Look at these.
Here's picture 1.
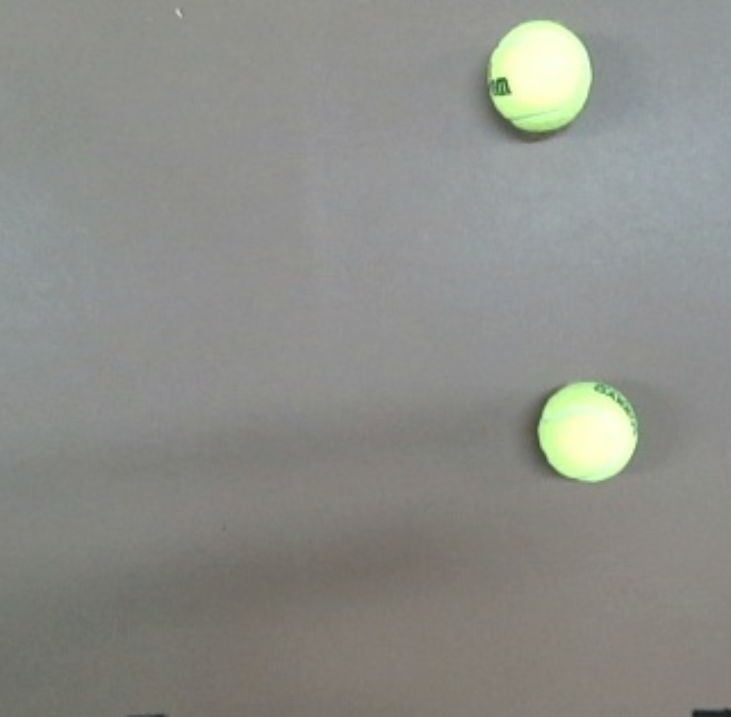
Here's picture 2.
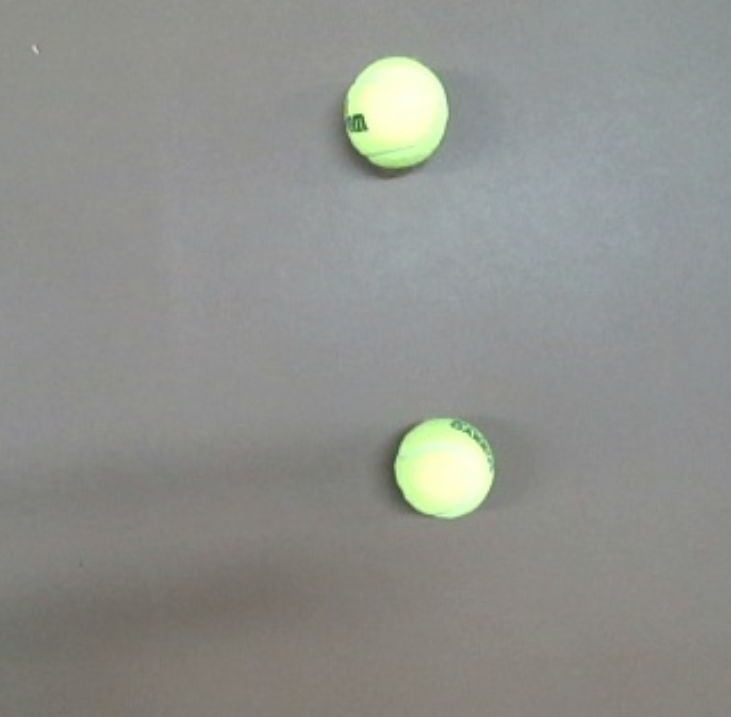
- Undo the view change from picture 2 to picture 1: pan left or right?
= right
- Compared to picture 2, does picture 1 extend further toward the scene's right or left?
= left
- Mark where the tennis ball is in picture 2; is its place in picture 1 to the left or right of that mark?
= right
